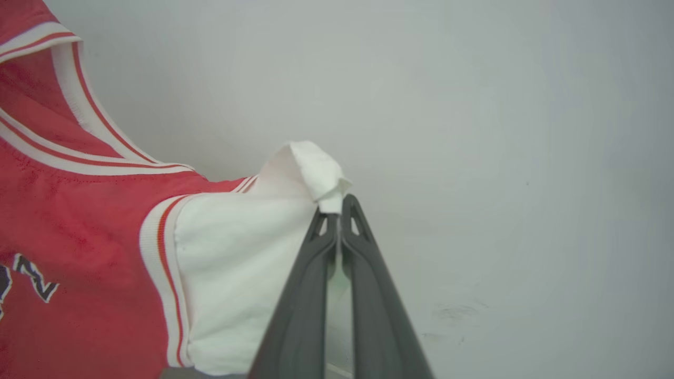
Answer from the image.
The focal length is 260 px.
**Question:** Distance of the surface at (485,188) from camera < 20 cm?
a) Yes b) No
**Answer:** b) No

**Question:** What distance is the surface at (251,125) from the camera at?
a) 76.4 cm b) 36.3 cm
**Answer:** b) 36.3 cm

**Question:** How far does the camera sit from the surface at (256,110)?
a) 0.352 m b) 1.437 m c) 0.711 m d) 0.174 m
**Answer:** a) 0.352 m

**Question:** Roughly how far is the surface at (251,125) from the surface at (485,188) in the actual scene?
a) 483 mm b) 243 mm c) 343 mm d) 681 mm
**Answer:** c) 343 mm

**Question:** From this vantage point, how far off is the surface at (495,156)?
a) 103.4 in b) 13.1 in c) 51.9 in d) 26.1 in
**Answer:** b) 13.1 in

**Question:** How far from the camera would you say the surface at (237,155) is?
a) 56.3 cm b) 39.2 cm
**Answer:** b) 39.2 cm

